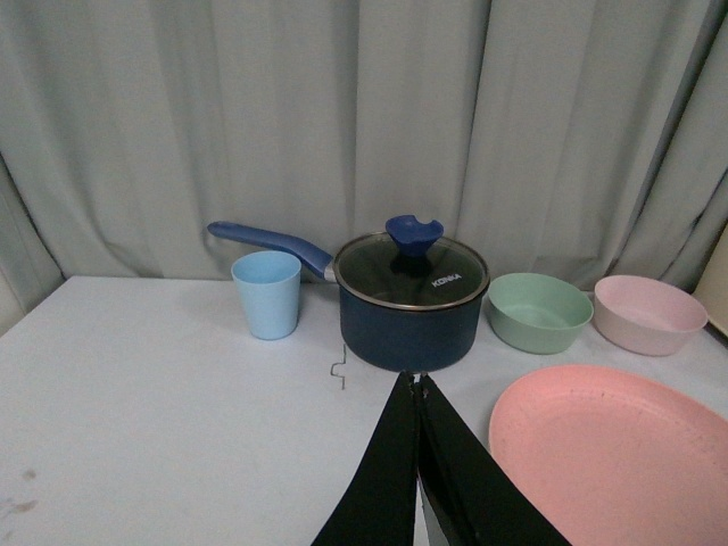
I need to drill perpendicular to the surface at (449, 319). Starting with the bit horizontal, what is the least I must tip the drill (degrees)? 5 degrees
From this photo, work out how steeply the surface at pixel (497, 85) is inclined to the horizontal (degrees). 84 degrees
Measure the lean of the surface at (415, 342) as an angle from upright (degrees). 5 degrees
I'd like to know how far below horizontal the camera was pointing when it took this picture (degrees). 30 degrees
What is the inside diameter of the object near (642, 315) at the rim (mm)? 118 mm
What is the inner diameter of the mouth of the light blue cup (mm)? 71 mm
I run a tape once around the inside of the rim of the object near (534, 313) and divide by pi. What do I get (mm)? 115 mm
